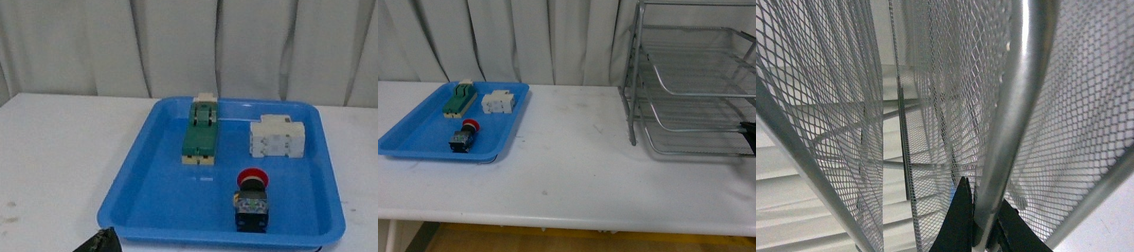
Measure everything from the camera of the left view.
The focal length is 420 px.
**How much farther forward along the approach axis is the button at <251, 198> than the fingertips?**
29.7 cm or so.

